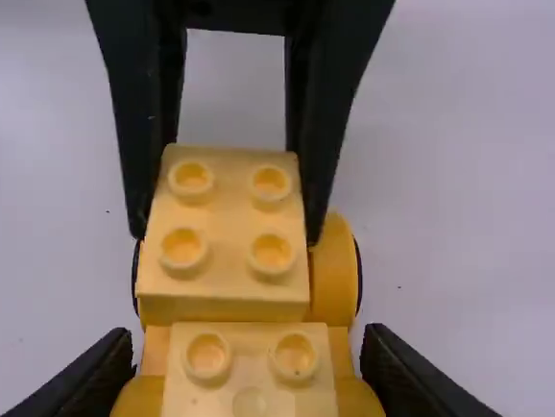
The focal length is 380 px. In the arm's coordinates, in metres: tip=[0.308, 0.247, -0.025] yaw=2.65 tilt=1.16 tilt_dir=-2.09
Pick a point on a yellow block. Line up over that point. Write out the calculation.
Yellow block: pixel (221, 235)
Going straight down, the gripper lands at: (251, 348)
Offset right in the picture: about -0.008 m
Offset up in the picture: about 0.011 m
Picture right, in the arm's axes = (cos(yaw), sin(yaw)) = (cos(2.65), sin(2.65)) = (-0.882, 0.472)
Picture up, in the arm's axes = (-sin(yaw), cos(yaw)) = (-0.472, -0.882)
Move = offset right * picture right + offset up * picture up = -0.008 * (-0.882, 0.472) + 0.011 * (-0.472, -0.882) = (0.002, -0.013) m
Goal = tip + move = (0.308, 0.247) + (0.002, -0.013) = (0.310, 0.234) m
Length of the move = sqrt(0.002^2 + (-0.013)^2) = 0.013 m
Lined up before the move (within 0.02 m)? 0.013 < 0.02, so yes
